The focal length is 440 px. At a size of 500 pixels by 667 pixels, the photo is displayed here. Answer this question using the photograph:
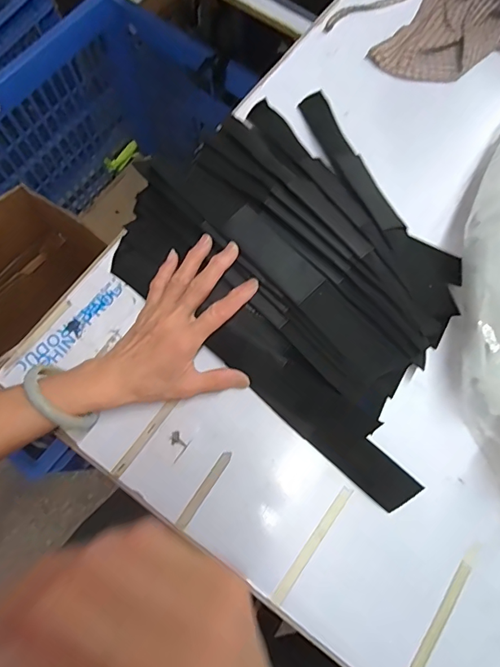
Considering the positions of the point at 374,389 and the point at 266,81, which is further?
the point at 266,81

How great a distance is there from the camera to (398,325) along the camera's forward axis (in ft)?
1.33

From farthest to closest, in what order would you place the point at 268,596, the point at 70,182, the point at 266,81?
the point at 70,182
the point at 266,81
the point at 268,596

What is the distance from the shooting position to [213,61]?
0.90 m

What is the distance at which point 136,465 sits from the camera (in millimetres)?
400

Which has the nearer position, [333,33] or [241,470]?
[241,470]

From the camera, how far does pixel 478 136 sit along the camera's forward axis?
0.52 m

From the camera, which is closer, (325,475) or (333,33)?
(325,475)

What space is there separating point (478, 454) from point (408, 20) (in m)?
0.53

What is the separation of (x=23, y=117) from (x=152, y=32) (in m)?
0.35

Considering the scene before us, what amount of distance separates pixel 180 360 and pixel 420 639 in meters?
0.31

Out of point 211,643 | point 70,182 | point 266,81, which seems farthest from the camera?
point 70,182

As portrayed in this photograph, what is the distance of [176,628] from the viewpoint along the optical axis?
131 millimetres

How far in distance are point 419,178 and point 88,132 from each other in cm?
96.7

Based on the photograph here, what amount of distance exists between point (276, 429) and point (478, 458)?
186 mm

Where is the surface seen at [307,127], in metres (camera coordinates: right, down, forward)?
(0.066, -0.239, 0.509)

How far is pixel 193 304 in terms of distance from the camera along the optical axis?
1.288 ft

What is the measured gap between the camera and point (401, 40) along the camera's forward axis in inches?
21.33

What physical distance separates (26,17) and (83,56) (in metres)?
0.13

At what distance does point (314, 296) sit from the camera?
398mm

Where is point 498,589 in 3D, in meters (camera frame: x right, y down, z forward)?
(0.212, 0.218, 0.374)

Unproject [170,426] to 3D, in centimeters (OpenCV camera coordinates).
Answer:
(-7.4, 8.8, 41.1)

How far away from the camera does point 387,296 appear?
41.2 cm
